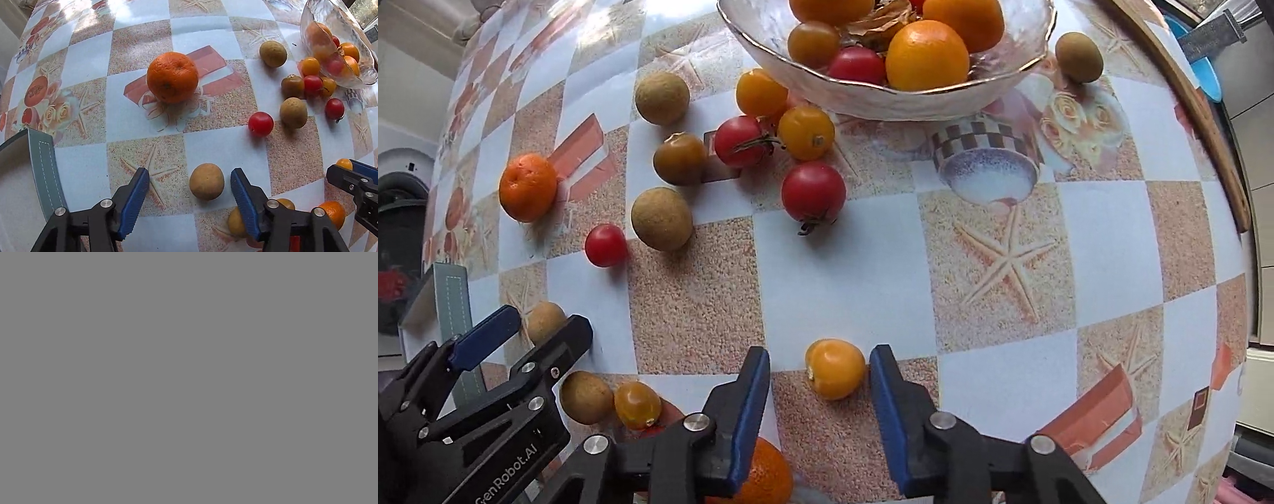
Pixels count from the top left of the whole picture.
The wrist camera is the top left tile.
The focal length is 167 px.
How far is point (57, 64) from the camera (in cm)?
14.5
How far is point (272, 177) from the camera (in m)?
0.12
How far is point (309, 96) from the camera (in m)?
0.14
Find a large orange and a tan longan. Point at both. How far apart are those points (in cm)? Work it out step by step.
Large orange: pixel (172, 77), depth ~ 10.6 cm
Tan longan: pixel (207, 181), depth ~ 10.2 cm
Gap in the image plane ~ 7.1 cm
Depth gap = 10.6 - 10.2 = 0.4 cm
Total distance = sqrt(gap in the image plane**2 + depth gap**2) = sqrt(7.1**2 + 0.4**2) = 7.1 cm
